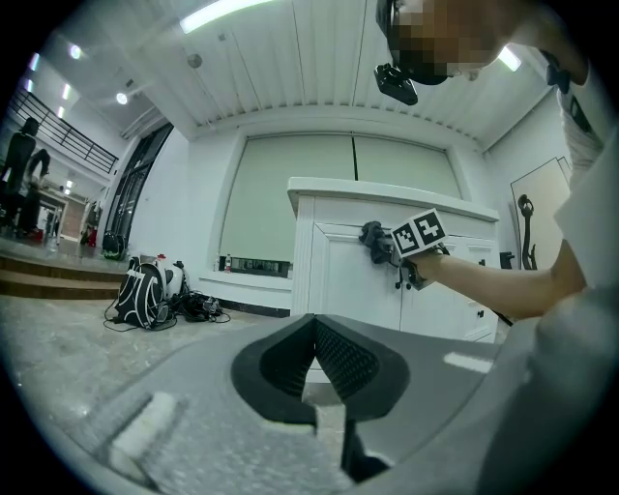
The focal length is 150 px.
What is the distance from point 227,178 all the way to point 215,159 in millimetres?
466

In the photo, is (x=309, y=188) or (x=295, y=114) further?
(x=295, y=114)

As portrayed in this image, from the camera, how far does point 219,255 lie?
1.639m

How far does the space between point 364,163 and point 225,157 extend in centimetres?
194.1

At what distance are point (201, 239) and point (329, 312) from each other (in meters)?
1.818

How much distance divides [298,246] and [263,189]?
163.3cm

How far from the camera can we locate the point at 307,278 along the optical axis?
1.300 ft

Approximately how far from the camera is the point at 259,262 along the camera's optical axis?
1.612 meters

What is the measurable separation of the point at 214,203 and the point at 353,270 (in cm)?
189.9

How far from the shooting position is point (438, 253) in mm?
226

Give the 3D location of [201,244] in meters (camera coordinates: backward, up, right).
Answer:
(-1.523, -0.003, -1.324)

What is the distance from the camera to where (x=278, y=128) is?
1.860 metres

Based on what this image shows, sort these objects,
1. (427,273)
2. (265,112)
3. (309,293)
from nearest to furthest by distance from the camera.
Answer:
(427,273)
(309,293)
(265,112)

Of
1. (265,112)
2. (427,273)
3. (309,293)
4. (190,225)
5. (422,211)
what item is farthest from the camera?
(265,112)

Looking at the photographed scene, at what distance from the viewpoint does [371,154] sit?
1772 millimetres

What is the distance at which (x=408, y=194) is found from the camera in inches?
16.19

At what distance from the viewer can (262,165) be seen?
1.846 meters

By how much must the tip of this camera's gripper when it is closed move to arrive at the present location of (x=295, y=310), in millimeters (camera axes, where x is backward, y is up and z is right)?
(-268, -131, -52)

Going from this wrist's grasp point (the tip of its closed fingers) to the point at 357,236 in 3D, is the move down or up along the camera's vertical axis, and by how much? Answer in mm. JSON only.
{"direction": "up", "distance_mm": 76}

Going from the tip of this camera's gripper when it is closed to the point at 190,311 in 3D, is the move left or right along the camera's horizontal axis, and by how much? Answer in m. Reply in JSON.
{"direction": "left", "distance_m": 0.999}

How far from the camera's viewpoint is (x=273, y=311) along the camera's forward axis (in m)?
1.344

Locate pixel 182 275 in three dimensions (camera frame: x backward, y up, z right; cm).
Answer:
(-126.4, -33.9, -140.1)

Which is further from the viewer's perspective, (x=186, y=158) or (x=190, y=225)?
(x=186, y=158)

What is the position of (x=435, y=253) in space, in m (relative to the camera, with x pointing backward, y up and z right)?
(-0.229, -0.019, 0.237)

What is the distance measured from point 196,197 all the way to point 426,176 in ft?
10.584

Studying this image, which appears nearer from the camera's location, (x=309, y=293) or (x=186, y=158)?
(x=309, y=293)

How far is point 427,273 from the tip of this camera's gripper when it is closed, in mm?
259
